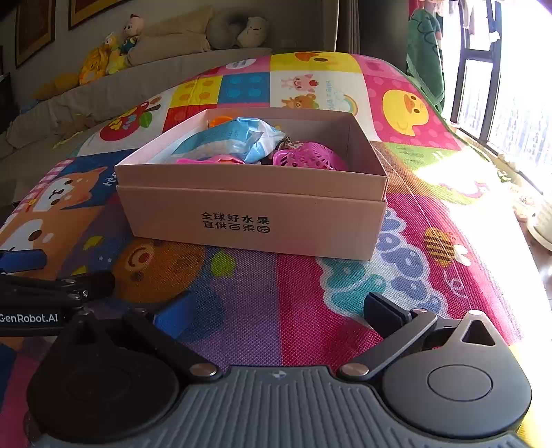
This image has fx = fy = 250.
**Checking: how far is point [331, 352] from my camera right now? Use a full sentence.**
Along the camera's viewing axis, point [331, 352] is 0.129 meters out.

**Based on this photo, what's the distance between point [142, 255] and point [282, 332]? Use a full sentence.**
The distance of point [142, 255] from point [282, 332] is about 0.127 meters.

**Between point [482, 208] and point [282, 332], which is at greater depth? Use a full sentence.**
Out of point [482, 208] and point [282, 332], the one further from the camera is point [482, 208].

